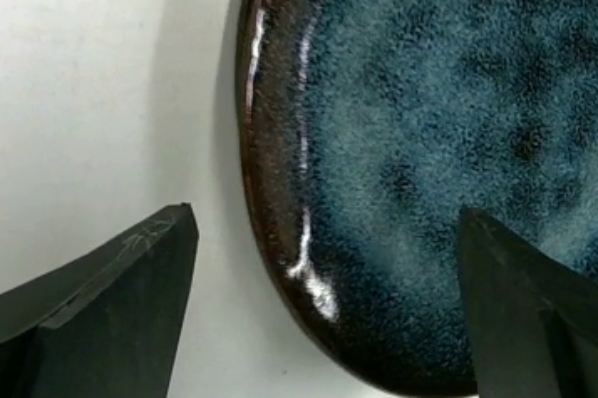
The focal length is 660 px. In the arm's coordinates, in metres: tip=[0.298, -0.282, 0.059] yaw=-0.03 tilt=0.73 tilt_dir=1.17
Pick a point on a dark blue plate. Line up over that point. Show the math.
Dark blue plate: pixel (489, 24)
Going straight down, the gripper lands at: (293, 193)
Error right in the image ≈ 0.061 m
Error up in the image ≈ 0.043 m
Image right, in the arm's axes = (cos(yaw), sin(yaw)) = (cos(-0.03), sin(-0.03)) = (1.000, -0.030)
Image up, in the arm's axes = (-sin(yaw), cos(yaw)) = (0.030, 1.000)
Move = error right × image right + error up × image up = 0.061 × (1.000, -0.030) + 0.043 × (0.030, 1.000) = (0.062, 0.041) m
New position = tip + move = (0.298, -0.282) + (0.062, 0.041) = (0.360, -0.241) m
Length of the move = √(0.062² + 0.041²) = 0.074 m
Lined up already (within 0.02 m)? 0.074 ≥ 0.02, so no
